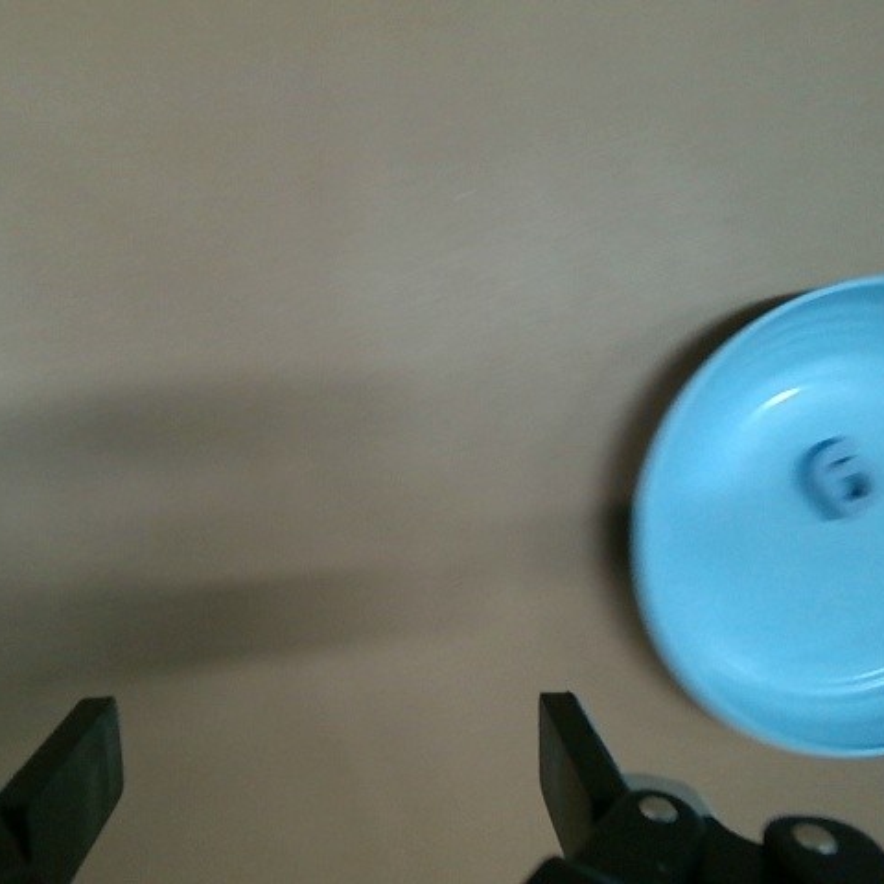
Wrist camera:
Along the approach axis only, how far from the fingertips to the blue plate at (798, 533)?
1. 3.2 inches
2. 17.8 inches
3. 5.6 inches
4. 10.0 inches
Answer: 3.
Distance and direction, both horizontal and vertical, from the gripper's aim to the blue plate at (798, 533)?
1. left by 7.7 inches, up by 0.2 inches
2. right by 7.7 inches, up by 0.2 inches
Answer: 2.
